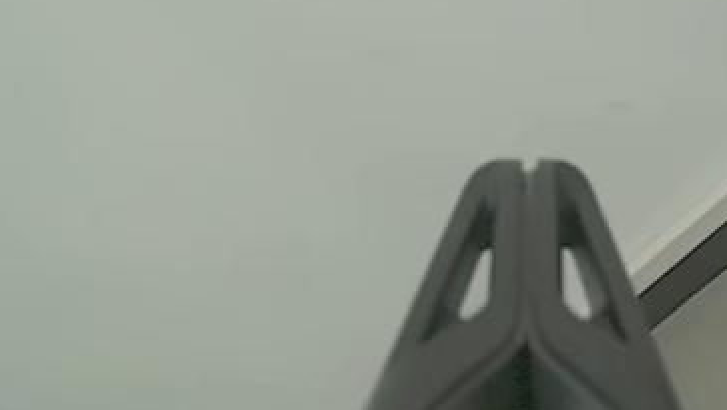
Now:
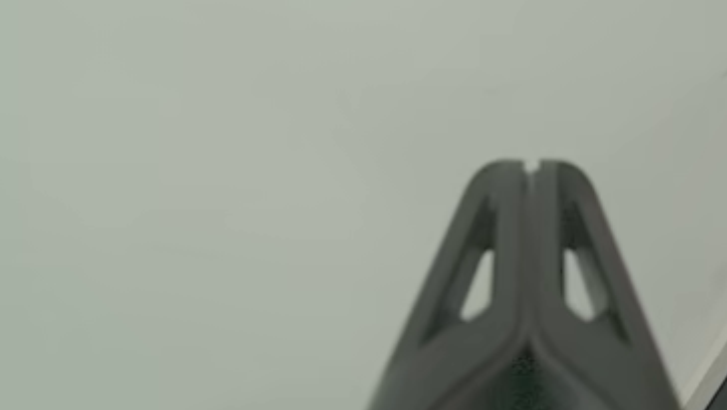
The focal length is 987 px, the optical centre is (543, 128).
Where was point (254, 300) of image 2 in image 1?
[79, 183]
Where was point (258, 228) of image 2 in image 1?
[108, 111]
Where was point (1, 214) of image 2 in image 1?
out of view
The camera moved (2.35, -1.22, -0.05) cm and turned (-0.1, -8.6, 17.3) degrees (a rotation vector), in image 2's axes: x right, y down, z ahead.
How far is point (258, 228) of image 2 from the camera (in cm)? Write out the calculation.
In image 1: (108, 111)
Lens distortion: small
Corrected for the turn = (108, 111) rotated by (0.1, 8.6, -17.3) degrees = (286, 212)
Disparity in x = 286 - 258 = 28 px
Pixels from centre = 286 - 543 = -257 px
Depth = (focal length * move right - pixels from centre * move ahead) / disparity = (987 * 2.35 - (-257) * (-0.05)) / 28 = (2319.45 - 12.85) / 28 = 2306.6 / 28 = 82.4 cm
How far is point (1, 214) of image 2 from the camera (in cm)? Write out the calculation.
In image 1: out of view, so can't triangulate
Estimated depth: about 80.4 cm
